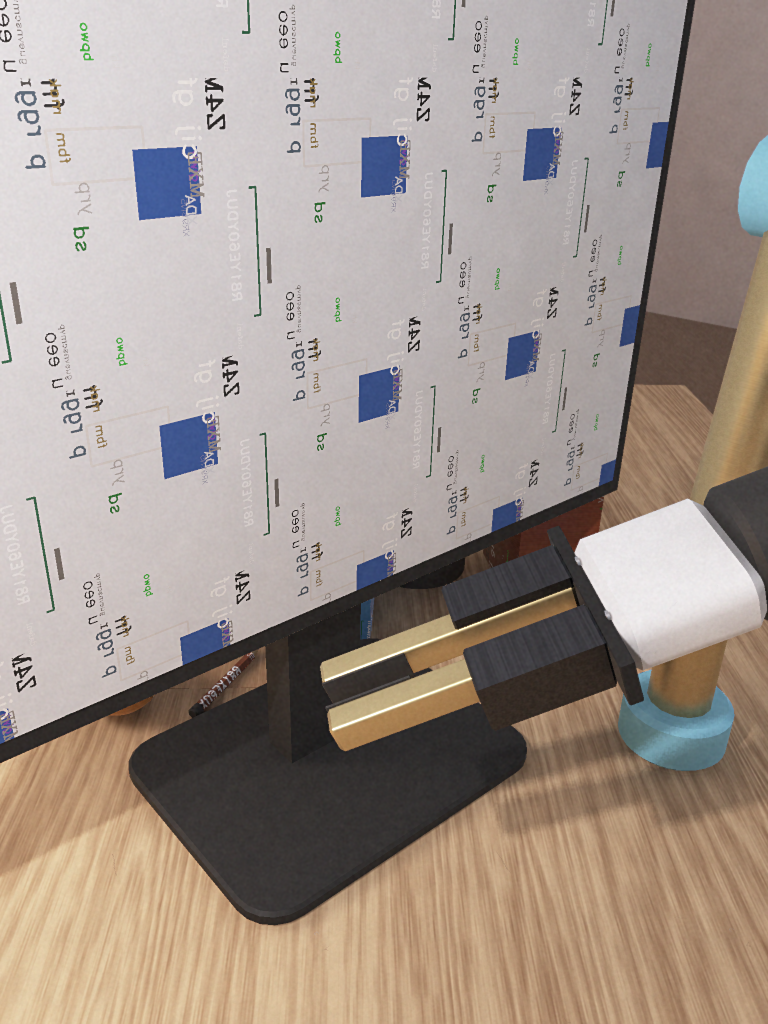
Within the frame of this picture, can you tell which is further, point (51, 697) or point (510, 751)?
point (510, 751)

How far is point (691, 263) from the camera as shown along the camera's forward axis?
3.975 m

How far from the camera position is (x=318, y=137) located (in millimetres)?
405

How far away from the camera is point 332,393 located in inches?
18.35

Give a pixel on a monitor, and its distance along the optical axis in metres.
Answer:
[304,371], 0.449 metres

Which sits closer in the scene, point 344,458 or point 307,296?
point 307,296

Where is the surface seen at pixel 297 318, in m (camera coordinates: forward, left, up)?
(0.434, 0.042, 0.093)

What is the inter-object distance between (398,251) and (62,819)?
1.256 feet

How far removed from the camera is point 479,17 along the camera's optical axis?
439 millimetres

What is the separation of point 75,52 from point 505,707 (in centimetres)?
28.9

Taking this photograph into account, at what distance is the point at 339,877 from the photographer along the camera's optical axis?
0.494 m

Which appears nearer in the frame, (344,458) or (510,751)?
(344,458)

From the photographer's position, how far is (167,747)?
1.906 ft

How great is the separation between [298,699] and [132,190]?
0.315m

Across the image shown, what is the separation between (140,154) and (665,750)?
46.2 cm

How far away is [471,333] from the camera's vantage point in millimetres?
518

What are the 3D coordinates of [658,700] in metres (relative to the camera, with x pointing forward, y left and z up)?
(0.587, -0.179, -0.123)

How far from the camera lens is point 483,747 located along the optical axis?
1.929ft
